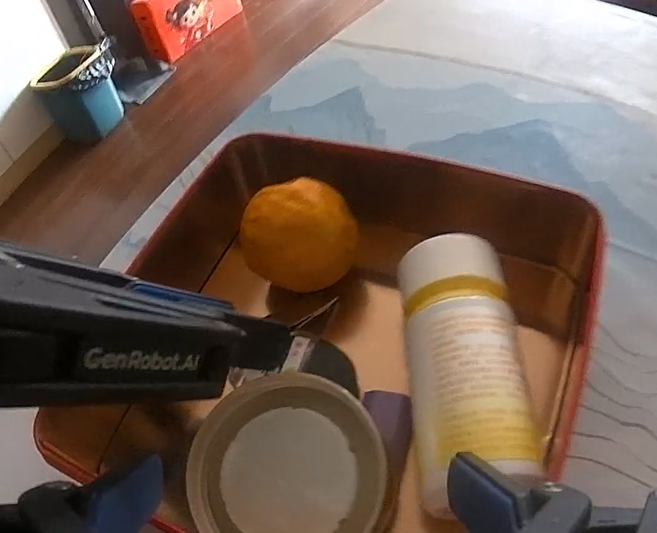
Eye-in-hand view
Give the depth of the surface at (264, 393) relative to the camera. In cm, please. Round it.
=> 19
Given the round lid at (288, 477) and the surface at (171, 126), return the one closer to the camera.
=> round lid at (288, 477)
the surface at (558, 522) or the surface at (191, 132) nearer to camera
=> surface at (558, 522)
